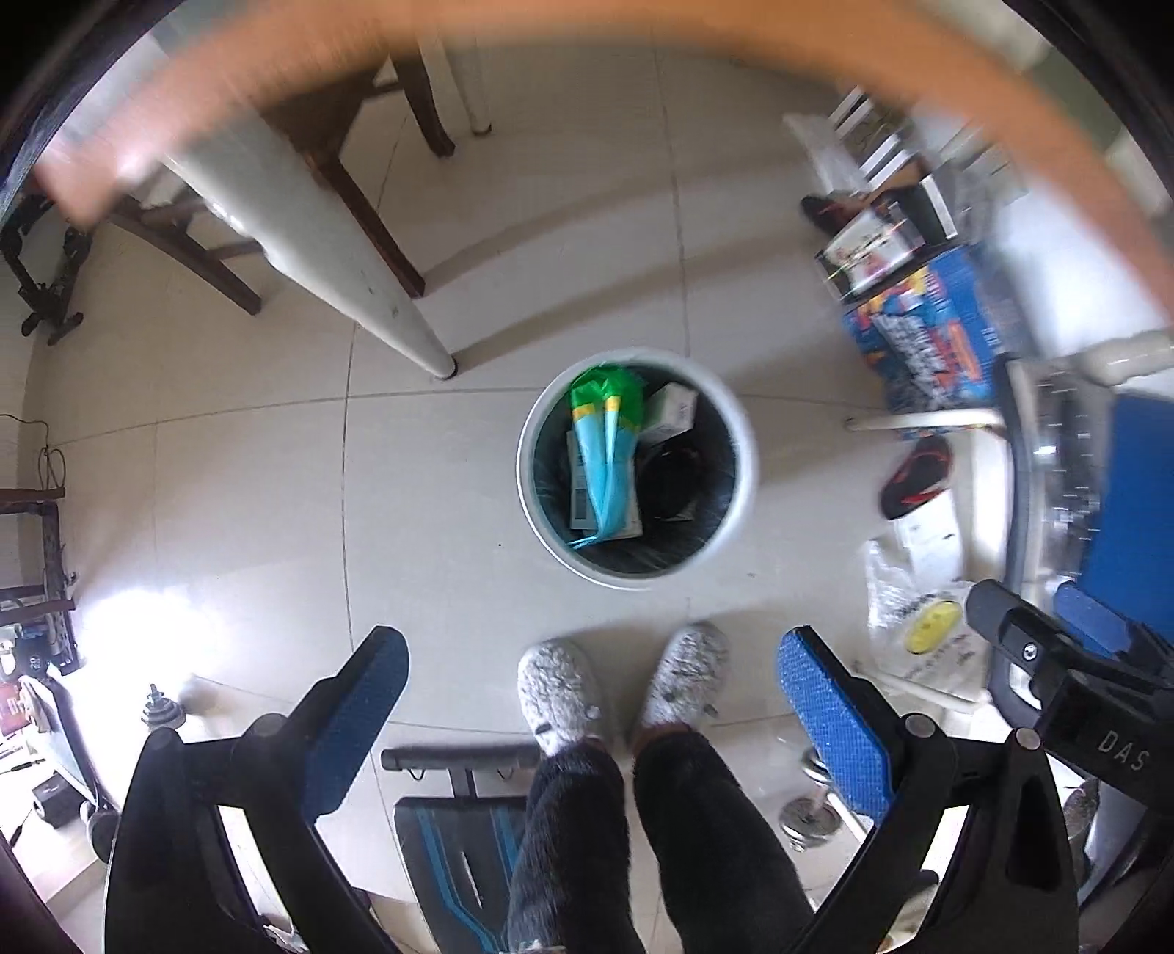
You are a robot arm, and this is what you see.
Question: With the gripper opened to 10 cm, will the round white plastic trash bin fit between the fingers?
[1] No
[2] Yes
Answer: 1

Question: which is deeper the plastic bag at (923, 641) or the round white plastic trash bin
[1] the plastic bag
[2] the round white plastic trash bin
Answer: 1

